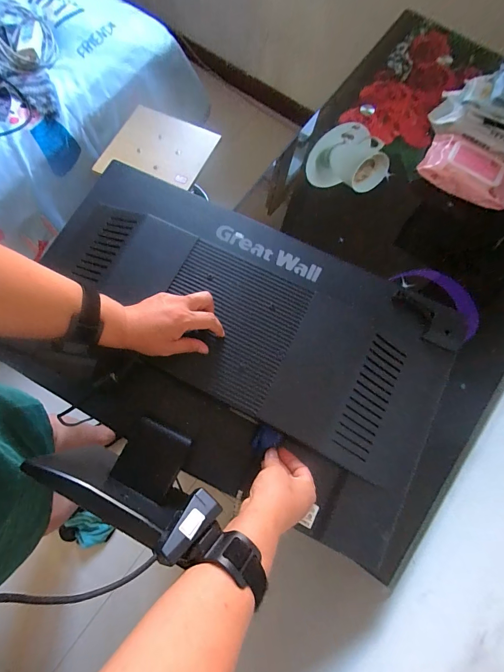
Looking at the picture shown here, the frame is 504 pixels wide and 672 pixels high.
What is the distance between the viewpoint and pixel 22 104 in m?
0.890

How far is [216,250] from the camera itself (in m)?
0.503

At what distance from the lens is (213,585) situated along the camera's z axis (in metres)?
0.256

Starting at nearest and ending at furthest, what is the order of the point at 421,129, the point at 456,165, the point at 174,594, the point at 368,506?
the point at 174,594, the point at 368,506, the point at 456,165, the point at 421,129

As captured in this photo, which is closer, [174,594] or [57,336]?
[174,594]

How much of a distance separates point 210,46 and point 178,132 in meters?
1.419

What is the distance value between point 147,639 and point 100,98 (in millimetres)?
1292

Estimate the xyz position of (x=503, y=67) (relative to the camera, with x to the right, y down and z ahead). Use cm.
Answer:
(40.4, -43.9, 62.2)

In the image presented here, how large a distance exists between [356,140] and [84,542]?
4.296ft

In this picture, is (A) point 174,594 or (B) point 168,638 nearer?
(B) point 168,638

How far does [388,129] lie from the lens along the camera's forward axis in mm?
705

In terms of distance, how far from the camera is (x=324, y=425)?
44.5cm

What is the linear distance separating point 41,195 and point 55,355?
0.837 meters

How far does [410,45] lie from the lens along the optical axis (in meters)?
0.746

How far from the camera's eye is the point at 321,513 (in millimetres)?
441

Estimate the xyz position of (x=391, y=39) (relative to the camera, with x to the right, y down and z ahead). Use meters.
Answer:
(0.283, -0.621, 0.770)

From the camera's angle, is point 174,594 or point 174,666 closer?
point 174,666

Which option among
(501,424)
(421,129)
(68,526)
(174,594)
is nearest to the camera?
(174,594)

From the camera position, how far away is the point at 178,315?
0.397 meters

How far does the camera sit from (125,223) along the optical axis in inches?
20.17

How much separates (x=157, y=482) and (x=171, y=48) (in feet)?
4.321

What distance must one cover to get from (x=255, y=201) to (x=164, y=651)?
816 millimetres

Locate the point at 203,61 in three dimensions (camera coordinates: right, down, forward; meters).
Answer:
(-0.264, -1.353, 1.683)
